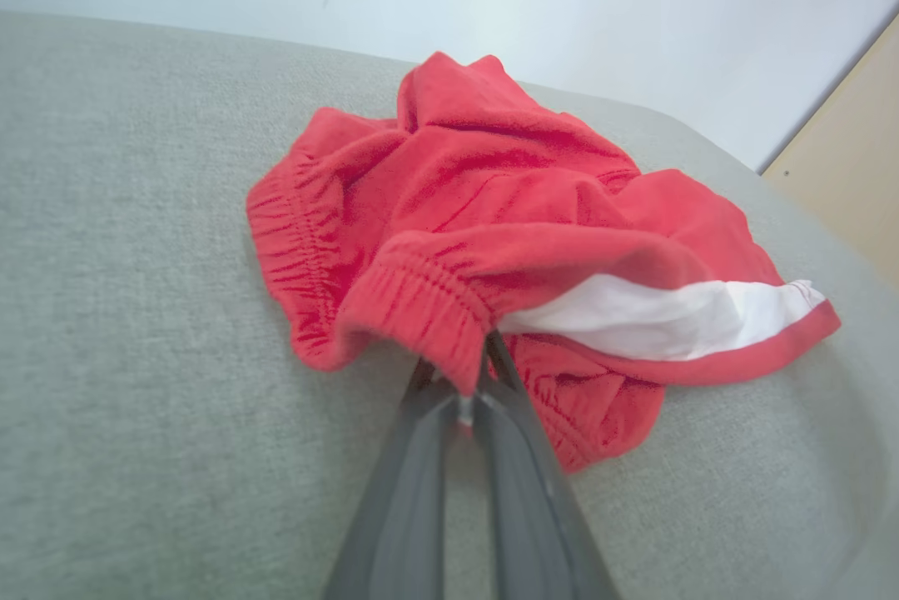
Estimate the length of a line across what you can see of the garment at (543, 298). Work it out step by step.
Real size ≈ 19.4 cm
Edge pixels: (293, 145), (684, 384)
Size in the image = sqrt((684 - 293)^2 + (384 - 145)^2) = 458 px
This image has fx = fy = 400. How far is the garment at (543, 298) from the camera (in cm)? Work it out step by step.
Distance = focal length * real size / size in the image = 400 * 19.4 / 458 = 16.9 cm
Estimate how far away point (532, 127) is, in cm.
20.0
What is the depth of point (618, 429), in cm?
15.3
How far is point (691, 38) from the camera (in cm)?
71.9
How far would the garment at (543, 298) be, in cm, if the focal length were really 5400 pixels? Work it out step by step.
Distance = focal length * real size / size in the image = 5400 * 19.4 / 458 = 228.7 cm
